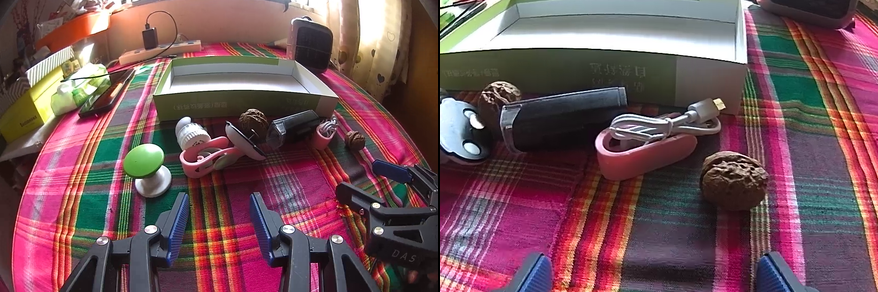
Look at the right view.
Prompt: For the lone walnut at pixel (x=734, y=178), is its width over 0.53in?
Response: yes

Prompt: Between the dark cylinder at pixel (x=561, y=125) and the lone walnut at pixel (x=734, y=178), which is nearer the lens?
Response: lone walnut

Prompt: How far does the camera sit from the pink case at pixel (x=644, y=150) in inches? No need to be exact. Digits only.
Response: 6

